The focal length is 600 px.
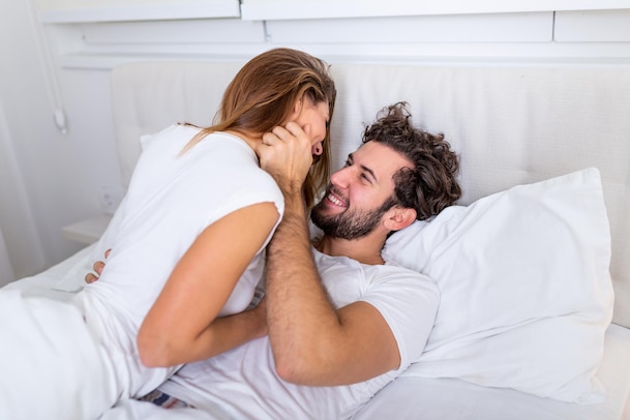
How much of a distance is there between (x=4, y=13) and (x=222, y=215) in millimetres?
1939

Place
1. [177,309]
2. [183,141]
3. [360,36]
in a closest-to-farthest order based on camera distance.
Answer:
1. [177,309]
2. [183,141]
3. [360,36]

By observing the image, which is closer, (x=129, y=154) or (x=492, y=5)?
(x=492, y=5)

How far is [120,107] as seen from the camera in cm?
205

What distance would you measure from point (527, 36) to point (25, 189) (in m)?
2.15

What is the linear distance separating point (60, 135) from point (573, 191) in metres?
2.26

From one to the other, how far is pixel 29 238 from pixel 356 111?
1.81m

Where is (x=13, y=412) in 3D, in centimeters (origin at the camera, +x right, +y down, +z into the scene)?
(-49, 33, 98)

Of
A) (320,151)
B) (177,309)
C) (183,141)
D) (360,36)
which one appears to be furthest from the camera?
(360,36)

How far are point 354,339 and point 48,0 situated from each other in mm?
2009

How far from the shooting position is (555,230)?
123 cm

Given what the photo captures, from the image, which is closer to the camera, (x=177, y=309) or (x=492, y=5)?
(x=177, y=309)

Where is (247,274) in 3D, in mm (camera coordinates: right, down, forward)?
(-134, 129, 1191)

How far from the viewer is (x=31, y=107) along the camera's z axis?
257cm

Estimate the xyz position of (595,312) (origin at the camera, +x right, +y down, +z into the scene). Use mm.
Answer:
(572, 210, 1214)

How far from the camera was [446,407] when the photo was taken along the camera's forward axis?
1213mm

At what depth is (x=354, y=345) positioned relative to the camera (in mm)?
1118

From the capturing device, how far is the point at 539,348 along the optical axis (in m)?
1.22

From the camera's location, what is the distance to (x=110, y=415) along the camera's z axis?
1.09 meters

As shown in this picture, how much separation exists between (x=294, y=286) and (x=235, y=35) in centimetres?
125

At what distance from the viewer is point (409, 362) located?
1267 millimetres

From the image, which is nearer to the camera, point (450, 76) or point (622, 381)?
point (622, 381)

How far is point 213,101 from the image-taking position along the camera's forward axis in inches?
72.7
